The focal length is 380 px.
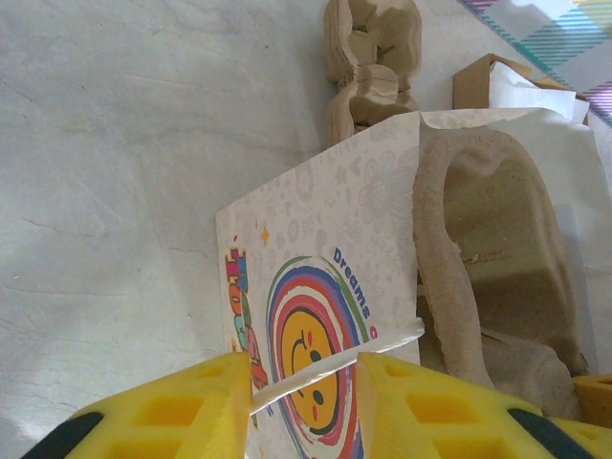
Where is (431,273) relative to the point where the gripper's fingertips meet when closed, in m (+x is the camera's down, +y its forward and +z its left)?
(-0.022, 0.020, -0.039)

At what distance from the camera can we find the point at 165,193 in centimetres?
34.6

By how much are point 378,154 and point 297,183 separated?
0.220ft

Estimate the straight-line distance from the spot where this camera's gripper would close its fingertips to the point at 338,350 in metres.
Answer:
0.07

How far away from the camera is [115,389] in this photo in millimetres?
312

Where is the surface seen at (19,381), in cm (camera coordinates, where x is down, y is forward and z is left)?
(11.6, 28.6, 21.6)

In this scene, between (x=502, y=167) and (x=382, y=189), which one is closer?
(x=382, y=189)

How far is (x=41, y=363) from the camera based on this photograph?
292 millimetres

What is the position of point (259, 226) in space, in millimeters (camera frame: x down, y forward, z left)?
(-3, 251, 27)

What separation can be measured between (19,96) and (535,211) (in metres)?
0.38

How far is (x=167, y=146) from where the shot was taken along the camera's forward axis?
0.35 meters

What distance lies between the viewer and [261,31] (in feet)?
1.33

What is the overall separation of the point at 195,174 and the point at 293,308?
0.21 meters

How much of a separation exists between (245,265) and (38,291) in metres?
0.17

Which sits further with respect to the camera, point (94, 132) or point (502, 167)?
point (94, 132)

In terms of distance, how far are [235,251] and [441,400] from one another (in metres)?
0.24

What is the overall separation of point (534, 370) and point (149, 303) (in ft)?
0.96

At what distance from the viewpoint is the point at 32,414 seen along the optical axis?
0.941 feet

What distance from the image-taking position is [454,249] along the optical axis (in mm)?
116

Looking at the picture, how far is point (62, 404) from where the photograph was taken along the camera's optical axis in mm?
295

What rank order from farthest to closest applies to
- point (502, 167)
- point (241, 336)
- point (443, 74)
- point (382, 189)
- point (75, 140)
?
point (443, 74) > point (75, 140) > point (241, 336) > point (502, 167) > point (382, 189)

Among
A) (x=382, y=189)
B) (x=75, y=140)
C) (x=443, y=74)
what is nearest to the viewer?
(x=382, y=189)

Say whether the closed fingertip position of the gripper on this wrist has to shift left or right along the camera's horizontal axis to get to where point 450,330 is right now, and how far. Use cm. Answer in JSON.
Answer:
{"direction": "right", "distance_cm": 4.4}

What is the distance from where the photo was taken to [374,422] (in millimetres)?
73

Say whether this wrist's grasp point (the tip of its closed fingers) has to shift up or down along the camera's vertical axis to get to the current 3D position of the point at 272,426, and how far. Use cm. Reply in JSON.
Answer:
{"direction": "down", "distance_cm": 9.2}

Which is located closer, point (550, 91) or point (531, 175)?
point (531, 175)

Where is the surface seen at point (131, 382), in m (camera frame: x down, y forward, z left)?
(0.130, 0.318, 0.144)
